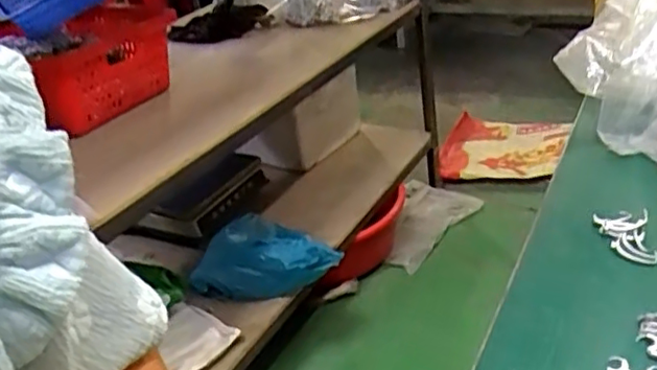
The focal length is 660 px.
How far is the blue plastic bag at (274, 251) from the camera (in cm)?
129.7
